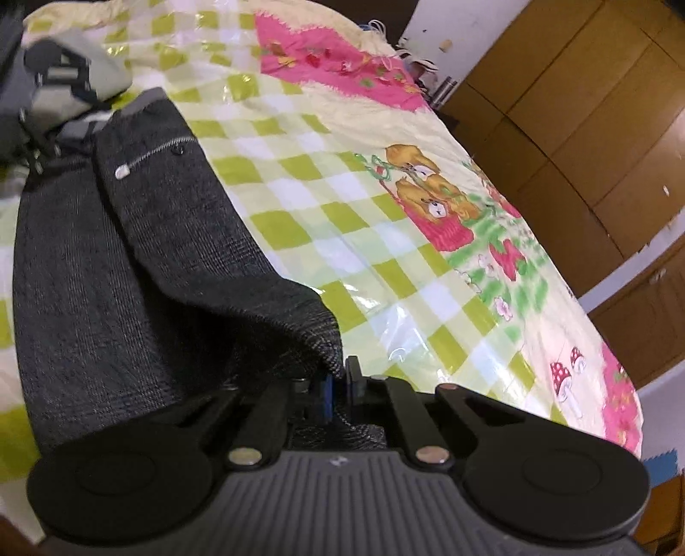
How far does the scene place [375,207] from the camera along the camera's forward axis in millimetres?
476

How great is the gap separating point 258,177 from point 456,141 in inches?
38.72

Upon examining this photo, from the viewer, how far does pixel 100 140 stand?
24.4cm

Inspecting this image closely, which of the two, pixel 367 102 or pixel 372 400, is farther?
pixel 367 102

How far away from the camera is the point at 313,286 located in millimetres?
322

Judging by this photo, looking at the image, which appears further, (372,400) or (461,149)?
(461,149)

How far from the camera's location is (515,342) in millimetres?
443

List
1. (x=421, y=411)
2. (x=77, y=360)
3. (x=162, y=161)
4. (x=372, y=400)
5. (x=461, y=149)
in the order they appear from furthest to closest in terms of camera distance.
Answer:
(x=461, y=149) → (x=162, y=161) → (x=77, y=360) → (x=372, y=400) → (x=421, y=411)

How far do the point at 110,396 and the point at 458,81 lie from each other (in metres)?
2.52

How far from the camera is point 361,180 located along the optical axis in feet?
1.65

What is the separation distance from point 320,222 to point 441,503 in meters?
0.37

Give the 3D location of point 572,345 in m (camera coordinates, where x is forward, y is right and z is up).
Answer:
(0.574, 0.532, -0.131)

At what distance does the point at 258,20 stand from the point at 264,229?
67.9cm

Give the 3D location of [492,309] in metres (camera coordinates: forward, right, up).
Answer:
(0.464, 0.245, -0.034)

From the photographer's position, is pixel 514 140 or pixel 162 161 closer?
pixel 162 161

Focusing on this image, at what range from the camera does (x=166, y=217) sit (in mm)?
241

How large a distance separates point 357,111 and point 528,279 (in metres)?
0.58

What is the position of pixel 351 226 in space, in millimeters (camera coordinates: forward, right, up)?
(417, 17, 82)

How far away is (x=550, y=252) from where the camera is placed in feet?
5.83

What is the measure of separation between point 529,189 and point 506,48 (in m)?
1.05

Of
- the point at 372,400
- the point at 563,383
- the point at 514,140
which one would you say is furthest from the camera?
the point at 514,140

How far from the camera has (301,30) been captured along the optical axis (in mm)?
676

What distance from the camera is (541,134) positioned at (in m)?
1.59
